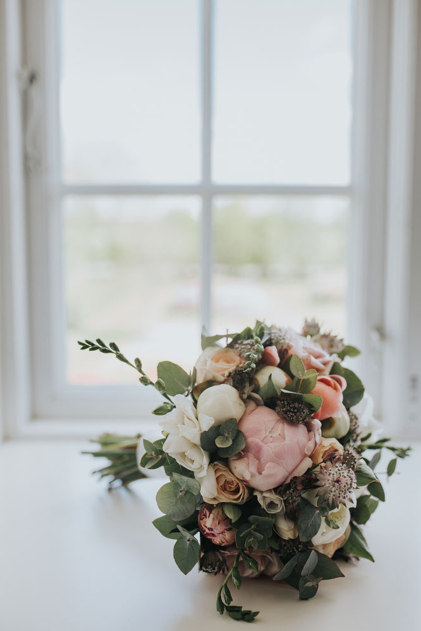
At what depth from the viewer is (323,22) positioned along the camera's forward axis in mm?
1326

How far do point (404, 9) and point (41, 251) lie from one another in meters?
1.03

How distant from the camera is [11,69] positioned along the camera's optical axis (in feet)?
4.03

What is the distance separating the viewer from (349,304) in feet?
4.61

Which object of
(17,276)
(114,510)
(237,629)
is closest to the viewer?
(237,629)

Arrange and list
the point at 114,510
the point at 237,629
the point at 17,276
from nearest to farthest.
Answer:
the point at 237,629 < the point at 114,510 < the point at 17,276

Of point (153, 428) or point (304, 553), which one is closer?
point (304, 553)

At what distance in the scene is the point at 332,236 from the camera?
1.40 m

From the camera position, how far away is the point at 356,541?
2.42 ft

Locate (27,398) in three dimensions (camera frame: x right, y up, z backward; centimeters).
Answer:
(-46, -21, -136)

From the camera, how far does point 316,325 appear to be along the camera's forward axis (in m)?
0.86

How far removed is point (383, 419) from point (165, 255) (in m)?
0.69

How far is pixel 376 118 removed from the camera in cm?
132

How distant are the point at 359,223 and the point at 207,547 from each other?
95 cm

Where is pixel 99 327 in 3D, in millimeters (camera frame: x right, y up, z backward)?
(-300, -32, -1451)

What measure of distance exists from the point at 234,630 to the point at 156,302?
91 centimetres

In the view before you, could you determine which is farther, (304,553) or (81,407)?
(81,407)

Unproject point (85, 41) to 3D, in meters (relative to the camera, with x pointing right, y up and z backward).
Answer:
(-0.31, 0.68, -1.33)

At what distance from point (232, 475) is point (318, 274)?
0.87 m

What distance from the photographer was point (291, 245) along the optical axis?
1.41 metres

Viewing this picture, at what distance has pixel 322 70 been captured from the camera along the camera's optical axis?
1.34m

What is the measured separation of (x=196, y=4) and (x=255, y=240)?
59 cm

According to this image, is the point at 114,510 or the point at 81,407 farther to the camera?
the point at 81,407
